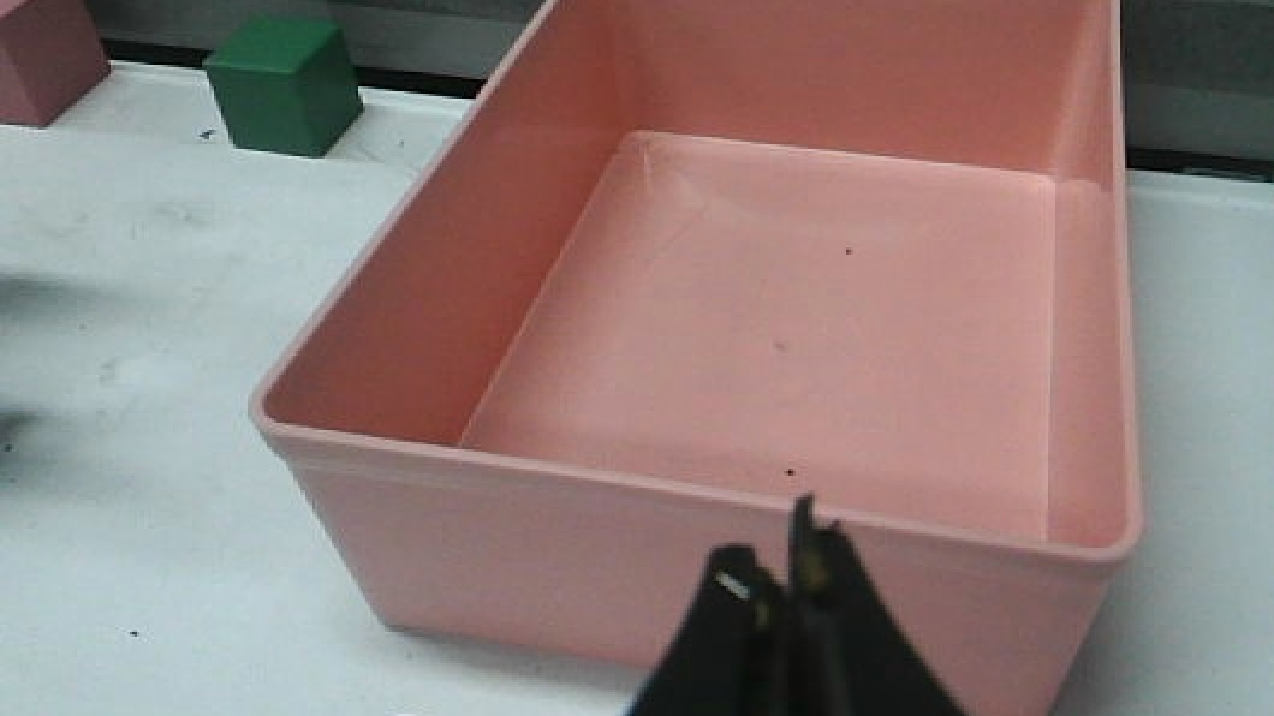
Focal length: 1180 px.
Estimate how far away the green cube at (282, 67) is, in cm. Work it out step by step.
Physical size ≈ 6.5 cm
Edges: (282, 20), (282, 152)
Size in pixels = 152 − 20 = 132 px
Distance = focal length × physical size ÷ size in pixels = 1180 × 6.5 ÷ 132 = 58.1 cm
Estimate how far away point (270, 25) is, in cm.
58.8
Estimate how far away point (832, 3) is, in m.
0.536
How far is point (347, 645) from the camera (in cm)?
38.7
